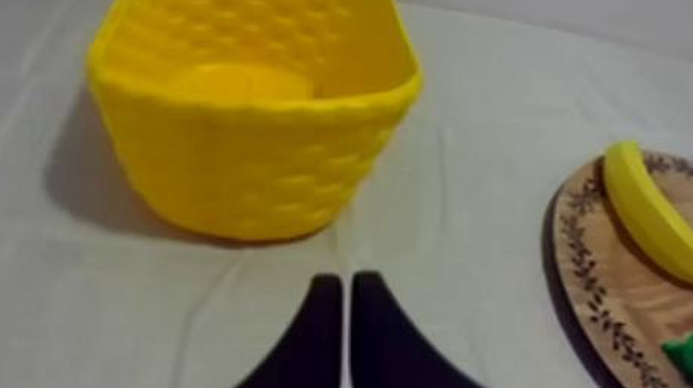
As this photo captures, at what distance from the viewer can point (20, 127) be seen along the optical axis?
421 mm

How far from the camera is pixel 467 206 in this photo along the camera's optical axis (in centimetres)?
44.1

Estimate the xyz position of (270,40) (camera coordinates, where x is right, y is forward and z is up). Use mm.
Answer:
(-66, 502, 134)

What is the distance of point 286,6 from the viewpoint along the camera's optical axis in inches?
19.03

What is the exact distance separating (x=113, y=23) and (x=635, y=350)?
39.2 centimetres

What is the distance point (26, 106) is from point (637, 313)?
1.654ft

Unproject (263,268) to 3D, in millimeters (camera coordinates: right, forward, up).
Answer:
(-52, 365, -46)

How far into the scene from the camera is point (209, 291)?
0.344m

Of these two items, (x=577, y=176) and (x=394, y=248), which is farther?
(x=577, y=176)

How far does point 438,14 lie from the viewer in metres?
0.694

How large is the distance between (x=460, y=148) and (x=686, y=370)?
25.9 cm

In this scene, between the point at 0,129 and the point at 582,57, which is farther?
the point at 582,57

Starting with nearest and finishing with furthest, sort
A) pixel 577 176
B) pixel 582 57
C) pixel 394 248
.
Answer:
pixel 394 248
pixel 577 176
pixel 582 57

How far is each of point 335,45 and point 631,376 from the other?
345 millimetres

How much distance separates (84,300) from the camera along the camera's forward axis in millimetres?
321

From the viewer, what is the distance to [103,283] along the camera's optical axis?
13.10 inches

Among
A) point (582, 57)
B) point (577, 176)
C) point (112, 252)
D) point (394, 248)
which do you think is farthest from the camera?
point (582, 57)

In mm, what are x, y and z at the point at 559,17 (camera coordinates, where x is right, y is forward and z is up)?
(279, 715, 230)

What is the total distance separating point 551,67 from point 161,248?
0.486 meters

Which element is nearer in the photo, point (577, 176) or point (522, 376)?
point (522, 376)

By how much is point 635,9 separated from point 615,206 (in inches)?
16.17

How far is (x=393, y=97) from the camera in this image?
32.0 cm

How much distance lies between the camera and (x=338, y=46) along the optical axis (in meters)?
0.487
